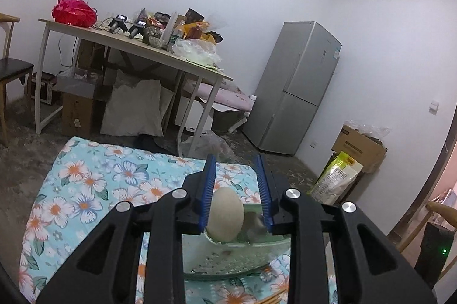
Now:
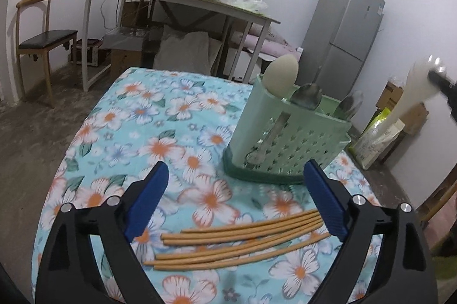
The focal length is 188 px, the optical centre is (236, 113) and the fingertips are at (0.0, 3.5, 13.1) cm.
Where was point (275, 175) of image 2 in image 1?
[224, 275]
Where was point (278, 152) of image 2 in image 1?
[225, 266]
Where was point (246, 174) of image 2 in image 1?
[195, 277]
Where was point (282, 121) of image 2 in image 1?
[225, 254]
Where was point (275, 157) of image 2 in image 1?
[222, 268]
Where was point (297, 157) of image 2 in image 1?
[245, 264]
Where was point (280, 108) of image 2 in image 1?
[221, 248]
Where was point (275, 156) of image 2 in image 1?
[222, 268]
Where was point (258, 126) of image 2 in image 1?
[202, 256]
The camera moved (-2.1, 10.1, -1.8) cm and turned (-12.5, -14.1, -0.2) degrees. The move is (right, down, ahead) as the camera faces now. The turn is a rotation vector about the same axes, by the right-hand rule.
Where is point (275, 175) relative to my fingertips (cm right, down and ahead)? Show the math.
In image 1: (224, 275)
Lens distortion: too large to triangulate
Depth by eye ≈ 26.7 cm
Right of the camera ≈ 5.8 cm
Down from the camera ≈ 9.3 cm
From the fingertips = (right, down, depth) - fingertips = (5.8, 9.3, 26.7) - (0.0, 3.5, 13.1) = (5.8, 5.8, 13.6) cm
Would closing now pinch that exact spot? no
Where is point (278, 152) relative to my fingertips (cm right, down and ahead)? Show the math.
In image 1: (225, 266)
Lens distortion: too large to triangulate
Depth by eye ≈ 23.9 cm
Right of the camera ≈ 5.5 cm
Down from the camera ≈ 5.1 cm
From the fingertips = (right, down, depth) - fingertips = (5.5, 5.1, 23.9) - (0.0, 3.5, 13.1) = (5.5, 1.6, 10.8) cm
Would closing now pinch that exact spot? no
